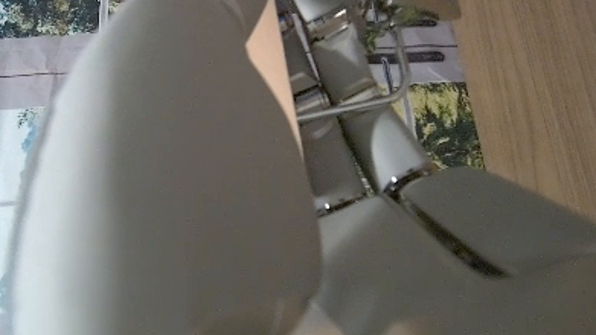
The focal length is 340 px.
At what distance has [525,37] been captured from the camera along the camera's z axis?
388 millimetres

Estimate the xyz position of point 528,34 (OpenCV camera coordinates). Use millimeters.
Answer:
(221, -124, 385)

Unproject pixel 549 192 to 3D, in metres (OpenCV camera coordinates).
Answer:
(0.231, 0.019, 0.387)

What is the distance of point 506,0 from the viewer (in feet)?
1.320

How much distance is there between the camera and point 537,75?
0.380 m

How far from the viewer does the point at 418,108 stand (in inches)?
18.33

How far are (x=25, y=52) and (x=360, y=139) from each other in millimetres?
503

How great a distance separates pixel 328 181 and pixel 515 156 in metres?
0.370

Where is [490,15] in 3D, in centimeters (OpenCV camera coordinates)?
(21.1, -16.1, 42.9)

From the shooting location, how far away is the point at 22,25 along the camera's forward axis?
1.318 ft

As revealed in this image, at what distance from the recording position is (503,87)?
42.5 cm

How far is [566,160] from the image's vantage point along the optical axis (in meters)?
0.364

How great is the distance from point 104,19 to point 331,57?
0.441 m

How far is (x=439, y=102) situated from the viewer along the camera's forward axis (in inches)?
18.64

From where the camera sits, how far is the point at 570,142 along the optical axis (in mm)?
358
